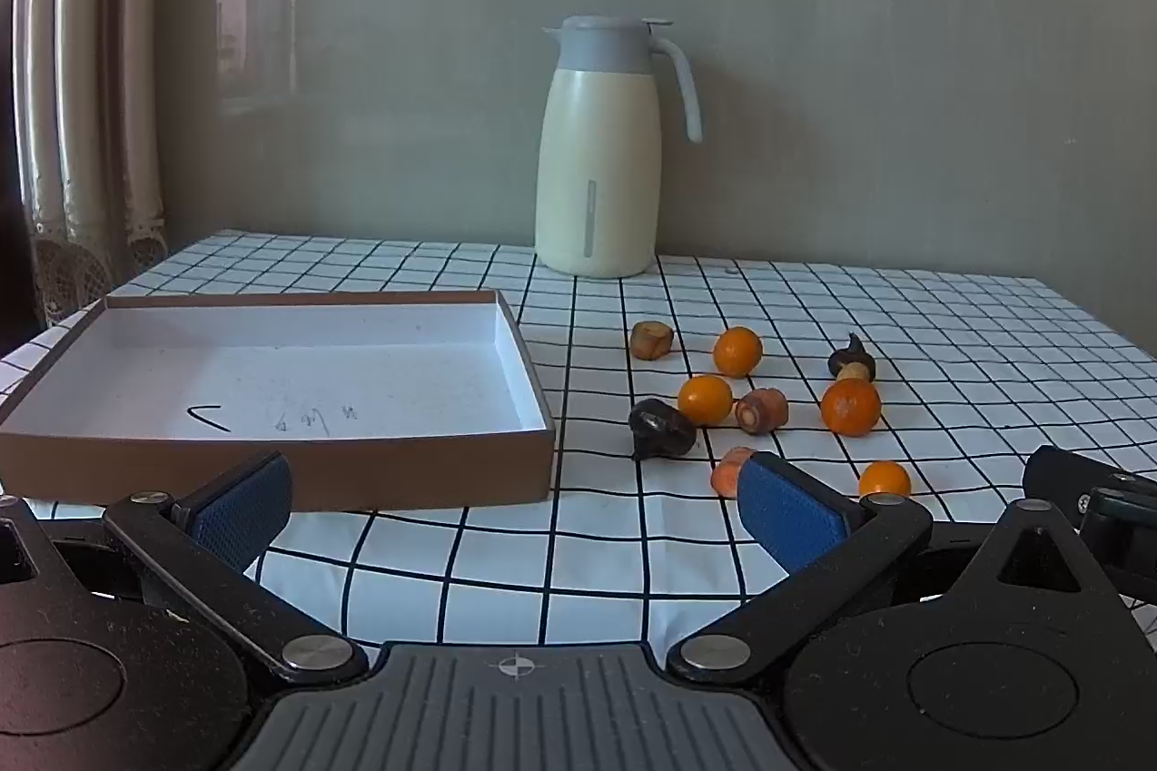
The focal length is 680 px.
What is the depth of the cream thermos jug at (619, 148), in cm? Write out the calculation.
Actual size ≈ 26.1 cm
Endpoints: (613, 276), (626, 19)
Apparent size = √((626 − 613)² + (276 − 19)²) = 257 px
Distance from the camera = focal length × actual size / apparent size = 680 × 26.1 / 257 = 69.1 cm
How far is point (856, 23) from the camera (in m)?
0.689
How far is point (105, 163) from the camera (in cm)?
73.6
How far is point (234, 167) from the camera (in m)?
0.825
